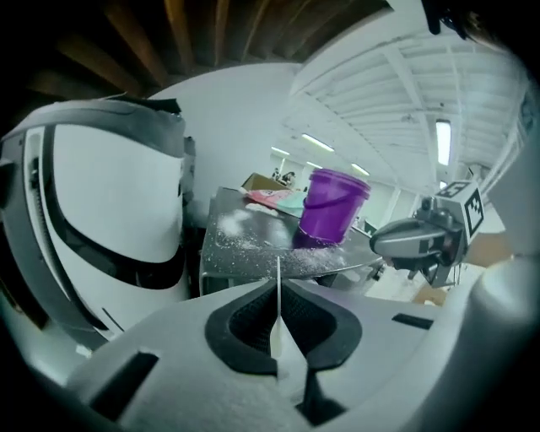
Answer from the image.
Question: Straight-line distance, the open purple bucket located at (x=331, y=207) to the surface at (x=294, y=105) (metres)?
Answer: Roughly 3.15m in a straight line.

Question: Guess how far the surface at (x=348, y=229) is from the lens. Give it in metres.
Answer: Depth: 0.30m.

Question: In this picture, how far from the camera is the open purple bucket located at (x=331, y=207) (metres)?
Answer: Roughly 0.27m from the viewpoint.

